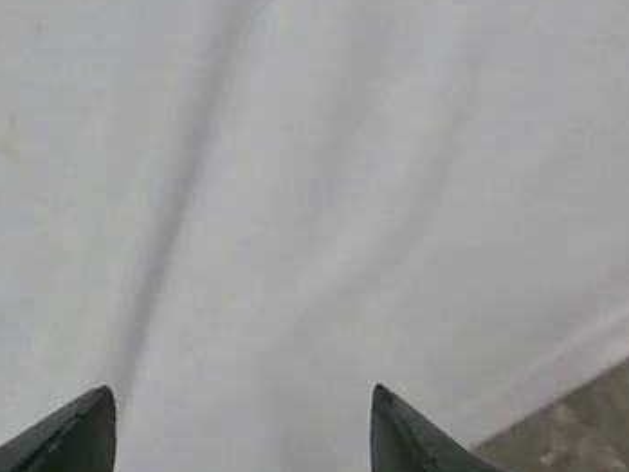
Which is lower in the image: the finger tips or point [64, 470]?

Point [64, 470] is lower in the image.

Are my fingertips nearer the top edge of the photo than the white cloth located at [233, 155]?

No.

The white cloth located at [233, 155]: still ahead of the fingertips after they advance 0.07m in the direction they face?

Yes

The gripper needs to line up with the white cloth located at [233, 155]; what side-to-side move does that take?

Close to 0.008m to the left.

